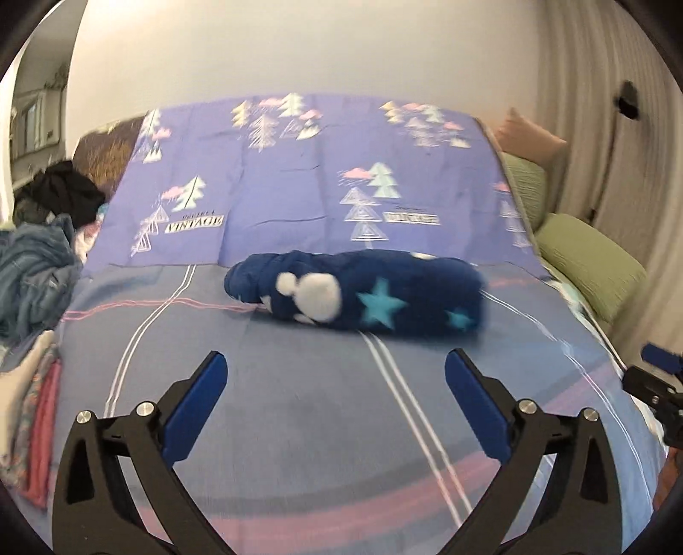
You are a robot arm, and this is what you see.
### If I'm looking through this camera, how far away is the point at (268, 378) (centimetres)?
I'd say 24.2 cm.

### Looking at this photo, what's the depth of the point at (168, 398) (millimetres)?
Roughly 66 mm from the viewpoint.

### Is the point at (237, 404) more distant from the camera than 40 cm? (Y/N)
N

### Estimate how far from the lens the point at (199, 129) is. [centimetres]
Close to 76.5 cm.

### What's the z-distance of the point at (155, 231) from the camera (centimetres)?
It's 57.1 cm away.

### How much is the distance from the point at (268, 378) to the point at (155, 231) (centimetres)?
It's about 57.6 cm.

